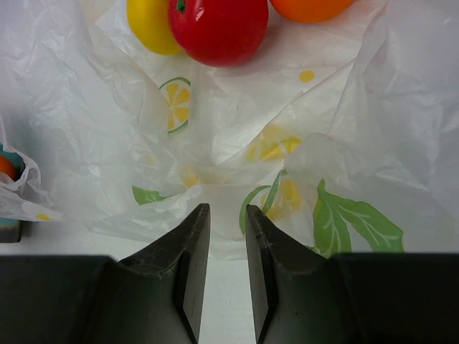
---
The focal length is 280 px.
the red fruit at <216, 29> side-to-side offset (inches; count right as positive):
-0.3
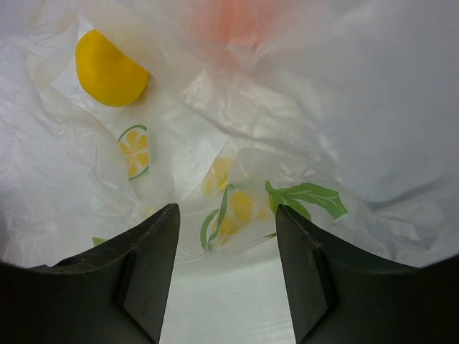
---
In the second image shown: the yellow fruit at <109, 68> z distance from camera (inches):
10.4
